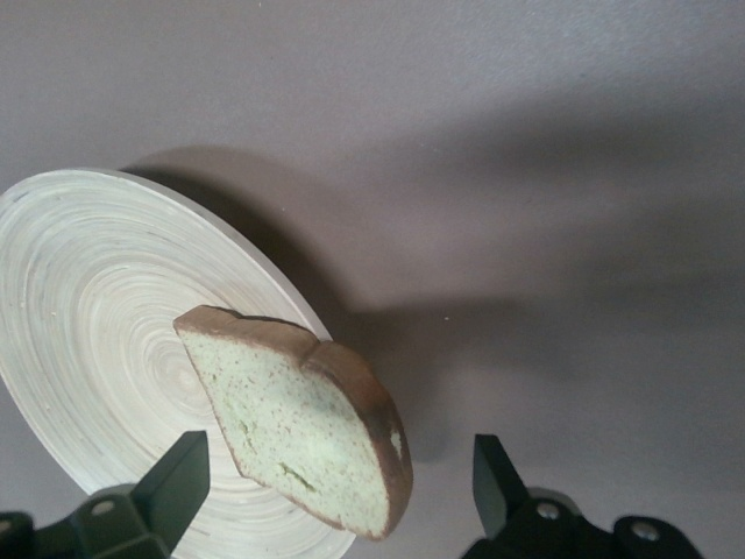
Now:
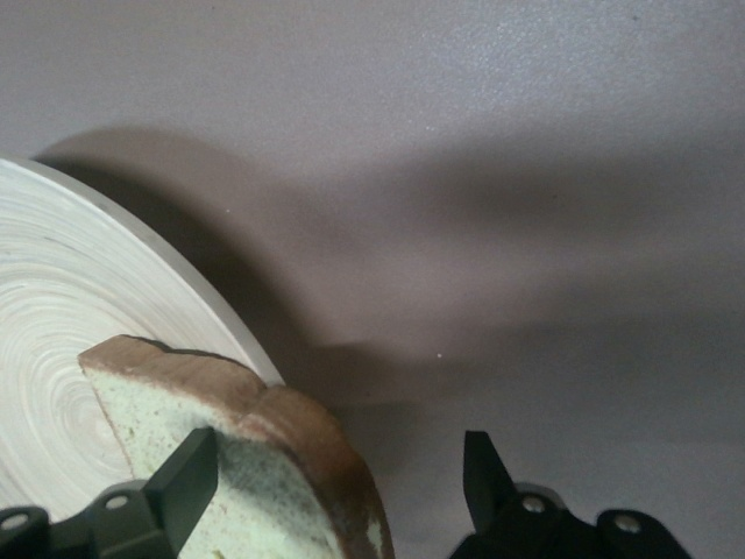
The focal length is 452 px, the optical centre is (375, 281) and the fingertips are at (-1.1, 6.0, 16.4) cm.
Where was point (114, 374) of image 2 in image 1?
[204, 334]
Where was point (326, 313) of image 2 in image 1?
[360, 288]
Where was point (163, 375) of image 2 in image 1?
[243, 334]
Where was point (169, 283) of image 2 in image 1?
[246, 266]
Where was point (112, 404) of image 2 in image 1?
[199, 357]
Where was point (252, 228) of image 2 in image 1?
[302, 223]
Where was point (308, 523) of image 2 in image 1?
[350, 432]
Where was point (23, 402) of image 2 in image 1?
[122, 357]
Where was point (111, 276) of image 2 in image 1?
[198, 261]
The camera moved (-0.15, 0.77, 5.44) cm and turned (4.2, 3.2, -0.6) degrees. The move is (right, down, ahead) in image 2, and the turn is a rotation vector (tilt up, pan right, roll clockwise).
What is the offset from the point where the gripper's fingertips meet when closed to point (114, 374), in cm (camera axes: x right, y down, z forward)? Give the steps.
Match in image 1: (204, 334)
Lens distortion: small
Corrected for the turn = (204, 334) rotated by (-4.2, -3.2, 0.6) degrees = (172, 368)
Disparity in x = 172 − 114 = 58 px
Pixels from centre = 172 − 375 = -203 px
Depth = (focal length × move right − pixels from centre × move ahead) / disparity = (452 × (-0.15) − (-203) × 5.44) / 58 = (-67.8 − (-1104.32)) / 58 = 1036.52 / 58 = 17.9 cm
Right of the camera = (x − centre x) × depth / focal length = (114 − 375) × 17.9 / 452 = -10.3 cm
Down from the camera = (y − centre y) × depth / focal length = (374 − 281) × 17.9 / 452 = 3.7 cm
Offset = (right, down, depth) − fingertips = (-10.3, 3.7, 17.9) − (-1.1, 6.0, 16.4) = (-9.2, -2.3, 1.5) cm
Between the fingers? no
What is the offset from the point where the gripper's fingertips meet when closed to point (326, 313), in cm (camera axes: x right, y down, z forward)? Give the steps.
Match in image 1: (360, 288)
Lens distortion: small
Corrected for the turn = (360, 288) rotated by (-4.2, -3.2, 0.6) degrees = (334, 321)
Disparity in x = 334 − 326 = 8 px, too small to triangulate
Depth by eye ≈ 17.9 cm
Right of the camera = (x − centre x) × depth / focal length = (326 − 375) × 17.9 / 452 = -1.9 cm
Down from the camera = (y − centre y) × depth / focal length = (313 − 281) × 17.9 / 452 = 1.3 cm
Offset = (right, down, depth) − fingertips = (-1.9, 1.3, 17.9) − (-1.1, 6.0, 16.4) = (-0.8, -4.7, 1.5) cm
Between the fingers? no
